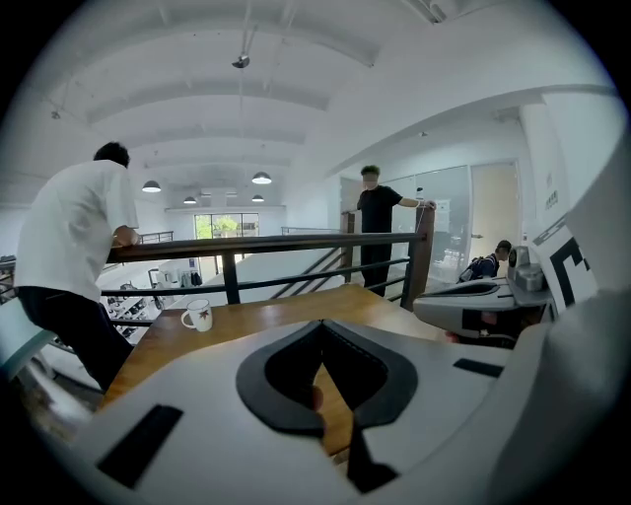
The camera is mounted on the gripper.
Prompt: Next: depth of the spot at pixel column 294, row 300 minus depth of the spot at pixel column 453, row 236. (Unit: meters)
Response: -1.90

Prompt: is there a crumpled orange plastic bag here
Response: Nope

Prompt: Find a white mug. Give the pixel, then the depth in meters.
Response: column 200, row 315, 0.38 metres

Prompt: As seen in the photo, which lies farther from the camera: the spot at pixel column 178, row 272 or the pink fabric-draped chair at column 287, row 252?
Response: Not in frame

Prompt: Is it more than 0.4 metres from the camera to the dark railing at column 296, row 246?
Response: Yep

